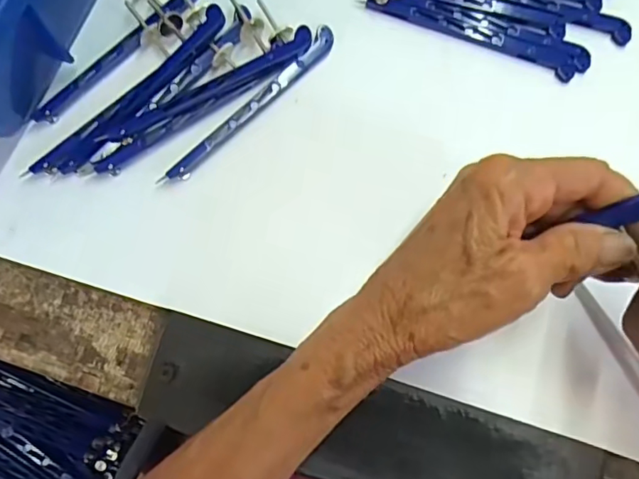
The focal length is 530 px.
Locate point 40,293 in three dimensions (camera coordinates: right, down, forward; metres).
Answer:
(-0.143, 0.027, 0.270)

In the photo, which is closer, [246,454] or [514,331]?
[246,454]

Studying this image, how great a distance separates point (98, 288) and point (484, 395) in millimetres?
197

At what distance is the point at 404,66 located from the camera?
0.987ft

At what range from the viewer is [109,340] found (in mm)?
267

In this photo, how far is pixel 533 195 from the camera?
7.51 inches

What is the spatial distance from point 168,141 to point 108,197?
43 millimetres

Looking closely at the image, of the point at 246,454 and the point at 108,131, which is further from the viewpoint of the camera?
the point at 108,131

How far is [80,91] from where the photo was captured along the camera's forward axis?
288mm

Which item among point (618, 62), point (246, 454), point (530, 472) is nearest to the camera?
point (246, 454)

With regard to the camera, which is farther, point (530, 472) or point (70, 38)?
point (70, 38)

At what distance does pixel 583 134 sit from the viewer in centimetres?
29.6

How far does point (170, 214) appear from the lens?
280 mm

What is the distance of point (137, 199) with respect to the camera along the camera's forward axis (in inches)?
10.96

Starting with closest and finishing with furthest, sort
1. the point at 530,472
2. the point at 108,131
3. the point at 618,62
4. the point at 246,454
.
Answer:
the point at 246,454 < the point at 530,472 < the point at 108,131 < the point at 618,62

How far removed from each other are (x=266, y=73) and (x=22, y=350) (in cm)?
19.2

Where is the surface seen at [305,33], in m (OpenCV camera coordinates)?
(-0.008, -0.114, 0.296)

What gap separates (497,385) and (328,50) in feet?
0.647

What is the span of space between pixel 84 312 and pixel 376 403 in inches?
6.00

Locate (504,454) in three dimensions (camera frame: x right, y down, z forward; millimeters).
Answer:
(85, 99, 248)

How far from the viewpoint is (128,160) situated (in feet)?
0.920

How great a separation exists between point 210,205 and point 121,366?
93 millimetres

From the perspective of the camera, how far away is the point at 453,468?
24.6 cm
